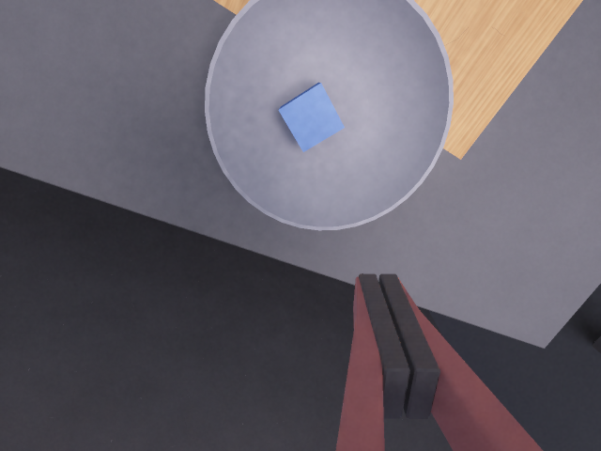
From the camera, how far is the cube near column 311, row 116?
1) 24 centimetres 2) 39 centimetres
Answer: 1)
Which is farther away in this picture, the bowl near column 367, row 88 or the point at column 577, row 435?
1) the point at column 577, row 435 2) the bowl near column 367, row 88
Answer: 1)
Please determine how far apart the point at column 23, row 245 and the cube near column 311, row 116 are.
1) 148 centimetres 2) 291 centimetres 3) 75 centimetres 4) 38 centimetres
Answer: 4)
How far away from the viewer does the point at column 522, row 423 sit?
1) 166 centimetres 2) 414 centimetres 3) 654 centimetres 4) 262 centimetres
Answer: 1)
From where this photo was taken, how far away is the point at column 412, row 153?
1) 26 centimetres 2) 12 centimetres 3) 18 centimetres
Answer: 1)
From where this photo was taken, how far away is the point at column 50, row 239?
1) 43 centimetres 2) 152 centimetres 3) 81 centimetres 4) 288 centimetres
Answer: 1)
